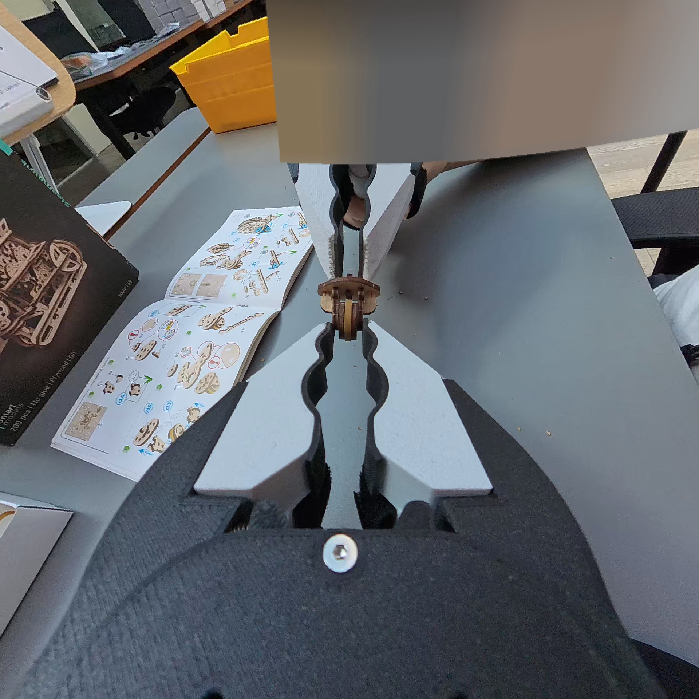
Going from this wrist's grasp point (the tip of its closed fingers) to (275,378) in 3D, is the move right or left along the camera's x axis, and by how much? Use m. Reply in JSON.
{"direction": "left", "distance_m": 0.024}

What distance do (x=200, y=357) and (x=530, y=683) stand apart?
0.789 feet

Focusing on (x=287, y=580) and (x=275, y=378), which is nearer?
(x=287, y=580)

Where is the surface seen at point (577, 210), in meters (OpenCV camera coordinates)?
(0.187, -0.114, 0.240)

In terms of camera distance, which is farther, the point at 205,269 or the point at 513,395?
the point at 205,269

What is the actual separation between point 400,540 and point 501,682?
0.02 metres

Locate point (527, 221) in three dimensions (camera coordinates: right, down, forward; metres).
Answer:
(0.150, -0.108, 0.247)

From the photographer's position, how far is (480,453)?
0.07m

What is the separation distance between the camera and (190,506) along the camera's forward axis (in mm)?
61

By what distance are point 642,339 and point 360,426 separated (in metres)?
0.17

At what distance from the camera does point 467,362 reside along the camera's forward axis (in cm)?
18.9

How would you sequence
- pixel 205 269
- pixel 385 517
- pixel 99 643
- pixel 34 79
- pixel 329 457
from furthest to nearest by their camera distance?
pixel 34 79 > pixel 205 269 > pixel 329 457 > pixel 385 517 > pixel 99 643

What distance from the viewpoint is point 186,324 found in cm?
25.3

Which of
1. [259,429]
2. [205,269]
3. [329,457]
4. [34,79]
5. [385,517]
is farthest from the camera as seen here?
[34,79]

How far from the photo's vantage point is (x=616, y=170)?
1329mm

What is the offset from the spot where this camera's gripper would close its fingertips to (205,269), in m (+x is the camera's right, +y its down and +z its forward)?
(-0.148, -0.068, 0.151)

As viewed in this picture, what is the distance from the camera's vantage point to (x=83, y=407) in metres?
0.24

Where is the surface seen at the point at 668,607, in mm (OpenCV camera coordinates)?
(123, 100, 113)

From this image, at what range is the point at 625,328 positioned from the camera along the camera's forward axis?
17.7cm

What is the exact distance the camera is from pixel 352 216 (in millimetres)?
229

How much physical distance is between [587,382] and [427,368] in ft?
0.42

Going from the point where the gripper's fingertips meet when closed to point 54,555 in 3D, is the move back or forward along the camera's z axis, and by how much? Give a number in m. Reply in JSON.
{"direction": "forward", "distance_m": 0.027}

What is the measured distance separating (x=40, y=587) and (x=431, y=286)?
0.31 m

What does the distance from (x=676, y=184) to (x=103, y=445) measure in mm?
1920

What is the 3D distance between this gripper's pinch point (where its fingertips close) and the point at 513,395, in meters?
0.11

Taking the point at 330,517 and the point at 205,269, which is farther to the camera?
the point at 205,269

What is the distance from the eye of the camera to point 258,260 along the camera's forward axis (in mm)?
293
